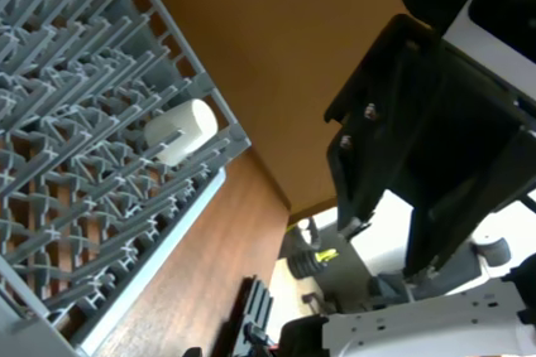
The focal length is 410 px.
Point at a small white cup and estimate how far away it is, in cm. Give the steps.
Position in the image: (191, 119)
Opposite edges: (168, 110), (195, 150)
Apparent span = √((195 − 168)² + (150 − 110)²) = 48 px
Real span ≈ 6.6 cm
Depth = focal length × real span / apparent span = 410 × 6.6 / 48 = 56.4 cm
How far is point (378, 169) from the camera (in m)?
0.159
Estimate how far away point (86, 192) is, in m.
0.481
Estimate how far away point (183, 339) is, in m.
0.528
